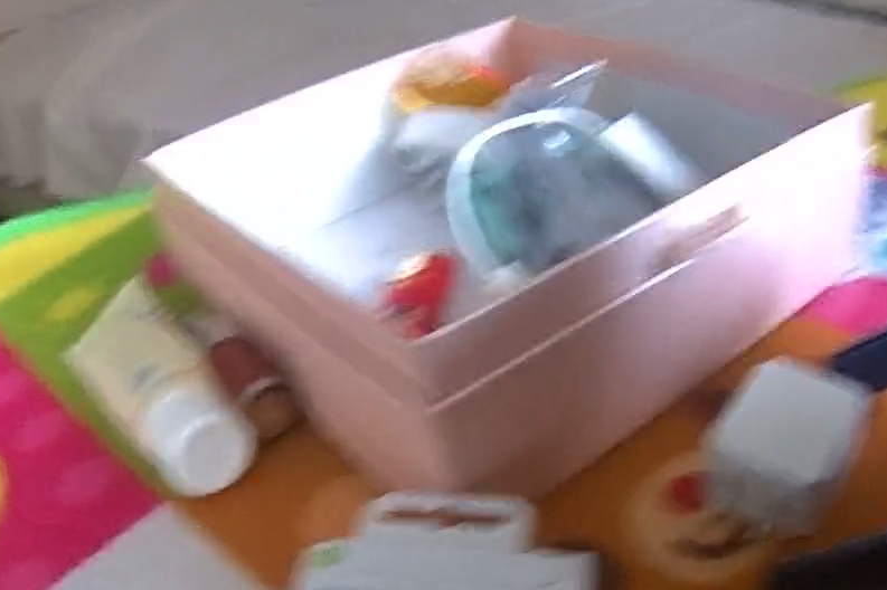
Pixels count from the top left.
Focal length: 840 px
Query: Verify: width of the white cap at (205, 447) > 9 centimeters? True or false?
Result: false
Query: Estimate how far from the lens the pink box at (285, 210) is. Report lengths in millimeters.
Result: 354 millimeters
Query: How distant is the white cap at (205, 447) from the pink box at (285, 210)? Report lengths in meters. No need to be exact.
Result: 0.15 meters
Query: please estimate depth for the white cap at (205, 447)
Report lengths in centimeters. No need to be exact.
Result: 24 centimeters
